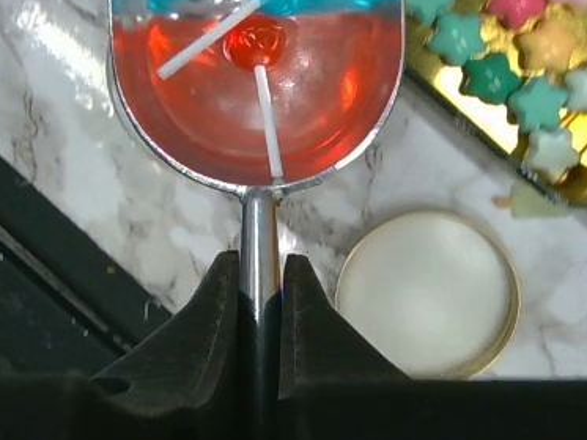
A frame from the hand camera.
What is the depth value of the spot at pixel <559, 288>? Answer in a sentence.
From the viewpoint of this photo, the spot at pixel <559, 288> is 292 millimeters away.
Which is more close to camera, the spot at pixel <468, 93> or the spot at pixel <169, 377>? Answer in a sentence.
Measured from the camera, the closer of the spot at pixel <468, 93> and the spot at pixel <169, 377> is the spot at pixel <169, 377>.
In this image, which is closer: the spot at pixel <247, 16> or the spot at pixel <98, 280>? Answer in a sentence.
The nearer to the camera, of the spot at pixel <247, 16> and the spot at pixel <98, 280>, is the spot at pixel <247, 16>.
